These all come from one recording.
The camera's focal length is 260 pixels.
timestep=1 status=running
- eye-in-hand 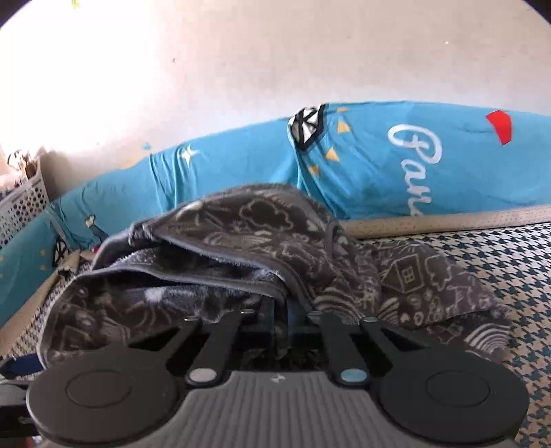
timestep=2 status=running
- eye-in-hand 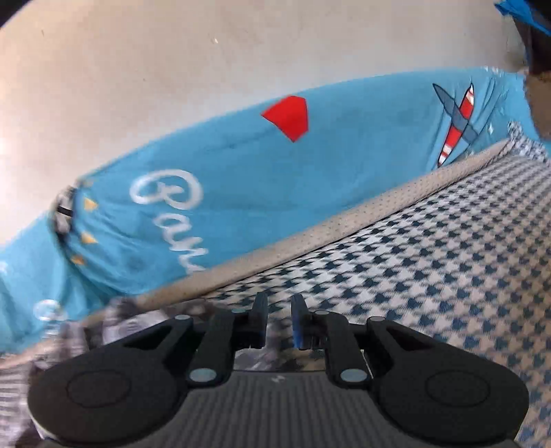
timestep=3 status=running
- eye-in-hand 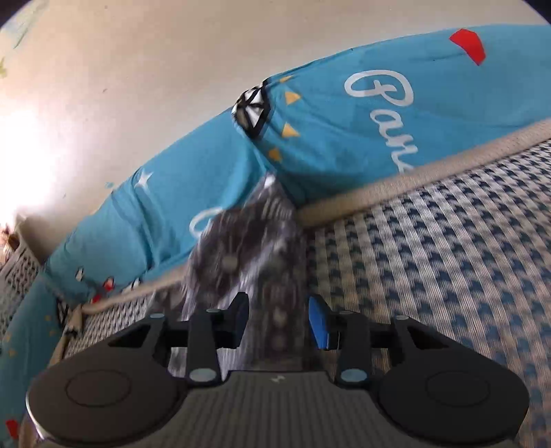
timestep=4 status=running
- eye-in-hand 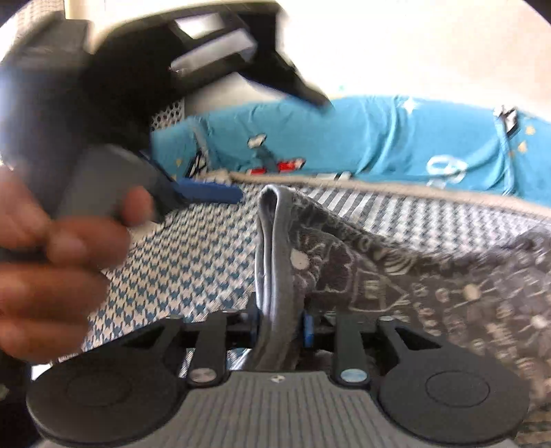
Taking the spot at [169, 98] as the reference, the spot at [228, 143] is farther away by 476 millimeters.
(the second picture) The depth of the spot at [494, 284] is 148 millimeters.
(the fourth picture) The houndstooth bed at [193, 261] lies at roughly 344 millimeters from the camera.
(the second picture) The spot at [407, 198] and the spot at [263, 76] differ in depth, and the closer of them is the spot at [407, 198].
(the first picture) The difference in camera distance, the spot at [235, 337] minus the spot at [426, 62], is -235 millimeters.
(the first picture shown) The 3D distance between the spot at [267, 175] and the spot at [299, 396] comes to 352 millimeters.
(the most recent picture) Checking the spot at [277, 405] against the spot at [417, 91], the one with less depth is the spot at [277, 405].
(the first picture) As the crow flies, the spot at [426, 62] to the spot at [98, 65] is 678 millimeters.
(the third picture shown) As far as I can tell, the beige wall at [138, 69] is 314 millimeters from the camera.
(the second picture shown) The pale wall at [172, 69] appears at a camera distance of 287 millimeters.
